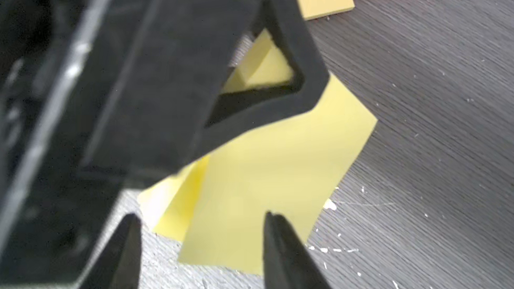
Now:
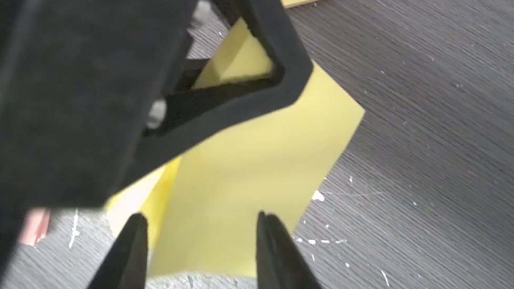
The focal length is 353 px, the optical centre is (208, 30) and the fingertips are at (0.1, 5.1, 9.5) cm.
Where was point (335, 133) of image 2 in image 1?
[348, 141]
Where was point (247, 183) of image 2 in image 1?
[267, 184]
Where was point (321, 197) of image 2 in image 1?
[334, 206]
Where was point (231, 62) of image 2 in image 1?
[255, 70]
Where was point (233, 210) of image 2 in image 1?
[254, 209]
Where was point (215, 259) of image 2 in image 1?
[235, 255]
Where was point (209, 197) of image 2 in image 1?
[233, 195]
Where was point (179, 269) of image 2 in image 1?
[202, 262]
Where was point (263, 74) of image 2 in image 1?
[284, 82]
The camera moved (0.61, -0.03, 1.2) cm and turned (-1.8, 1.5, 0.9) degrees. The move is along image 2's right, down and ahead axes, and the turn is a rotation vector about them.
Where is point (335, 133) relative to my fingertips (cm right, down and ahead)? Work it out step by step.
Same point in image 1: (348, 141)
Lens distortion: small
Corrected for the turn = (348, 141) rotated by (1.8, -1.5, -0.9) degrees = (338, 126)
Parallax in y = 126 - 133 = -7 px, too small to triangulate
Depth by eye ≈ 14.6 cm
Right of the camera ≈ 5.3 cm
Down from the camera ≈ 4.0 cm
From the fingertips = (right, down, depth) - fingertips = (5.3, 4.0, 14.6) - (0.1, 5.1, 9.5) = (5.2, -1.1, 5.1) cm
Between the fingers? no
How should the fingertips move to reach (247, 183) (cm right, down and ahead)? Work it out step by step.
Same point in image 1: (267, 184)
Lens distortion: small, but non-square pixels can throw off triangulation
Depth by eye ≈ 12.6 cm
Right of the camera ≈ 1.4 cm
Down from the camera ≈ 5.1 cm
From the fingertips = (right, down, depth) - fingertips = (1.4, 5.1, 12.6) - (0.1, 5.1, 9.5) = (1.3, 0.0, 3.1) cm
Between the fingers? no
